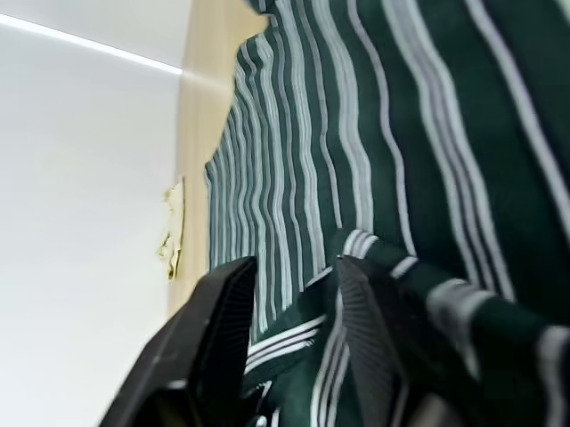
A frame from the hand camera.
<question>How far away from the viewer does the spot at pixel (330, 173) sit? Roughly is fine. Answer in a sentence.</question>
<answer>Measured from the camera, the spot at pixel (330, 173) is 0.15 m away.</answer>
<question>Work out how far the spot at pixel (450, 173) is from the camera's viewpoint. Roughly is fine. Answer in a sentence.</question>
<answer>The depth of the spot at pixel (450, 173) is 0.09 m.</answer>
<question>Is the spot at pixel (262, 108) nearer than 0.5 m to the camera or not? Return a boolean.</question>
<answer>True</answer>
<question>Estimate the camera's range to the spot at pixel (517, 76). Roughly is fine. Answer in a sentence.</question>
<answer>The distance between the lens and the spot at pixel (517, 76) is 0.08 m.</answer>
